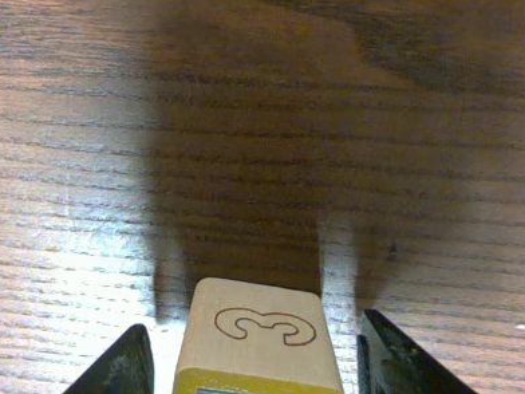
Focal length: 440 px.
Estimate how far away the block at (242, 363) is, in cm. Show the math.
Actual size ≈ 2.8 cm
Edges: (180, 356), (337, 374)
Size in pixels = √((337 - 180)² + (374 - 356)²) = 158 px
Depth = focal length · actual size / size in pixels = 440 · 2.8 / 158 = 7.8 cm
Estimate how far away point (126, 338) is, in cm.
8.5
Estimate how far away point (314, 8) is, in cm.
8.3
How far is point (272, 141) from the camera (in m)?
0.091
